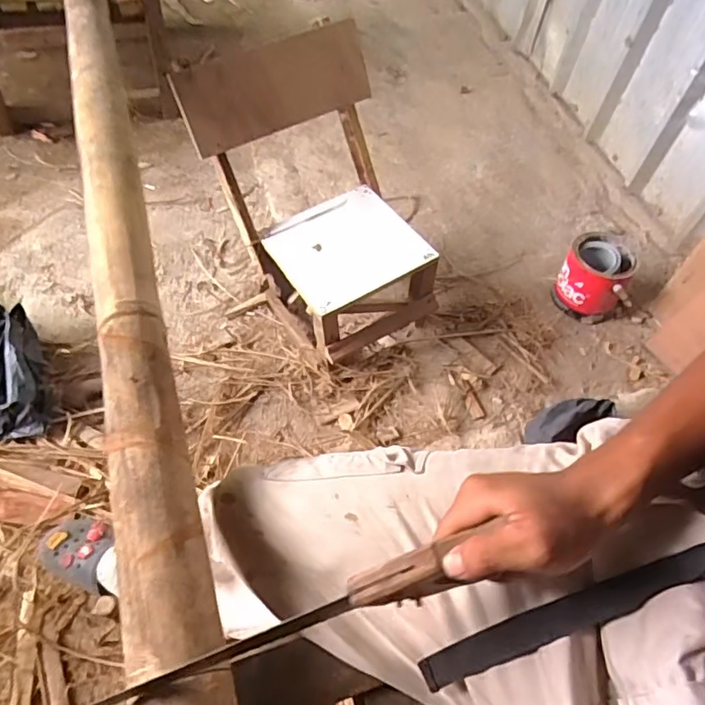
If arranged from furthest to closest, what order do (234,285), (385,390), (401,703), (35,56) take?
1. (35,56)
2. (234,285)
3. (385,390)
4. (401,703)

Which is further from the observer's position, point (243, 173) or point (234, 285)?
point (243, 173)

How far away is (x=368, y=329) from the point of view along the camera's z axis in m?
1.255

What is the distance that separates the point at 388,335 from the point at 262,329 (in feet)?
0.948

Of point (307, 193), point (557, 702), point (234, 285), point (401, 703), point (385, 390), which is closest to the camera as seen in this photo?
point (557, 702)

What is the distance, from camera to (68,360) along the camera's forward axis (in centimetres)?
119.4

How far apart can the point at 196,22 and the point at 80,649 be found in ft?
6.736

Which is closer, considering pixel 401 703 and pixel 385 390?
pixel 401 703

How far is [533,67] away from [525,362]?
1.280m

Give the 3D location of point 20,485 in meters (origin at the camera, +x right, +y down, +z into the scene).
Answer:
(-0.602, 0.241, 1.016)

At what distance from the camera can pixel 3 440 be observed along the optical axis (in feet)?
3.494

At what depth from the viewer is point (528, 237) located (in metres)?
1.551

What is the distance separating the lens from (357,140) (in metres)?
1.231

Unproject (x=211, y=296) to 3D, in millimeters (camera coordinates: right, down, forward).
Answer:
(-337, -134, 1336)

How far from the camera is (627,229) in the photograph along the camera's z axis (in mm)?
1574

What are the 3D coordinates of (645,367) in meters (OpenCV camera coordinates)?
(0.675, 0.035, 1.292)

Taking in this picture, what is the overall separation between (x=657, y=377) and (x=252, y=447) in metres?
0.911

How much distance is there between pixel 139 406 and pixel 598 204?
1507 millimetres

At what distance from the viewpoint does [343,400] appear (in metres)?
1.187

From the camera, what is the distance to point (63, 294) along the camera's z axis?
131.9 cm

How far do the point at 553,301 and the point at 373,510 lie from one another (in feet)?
3.452

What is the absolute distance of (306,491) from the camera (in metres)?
0.520
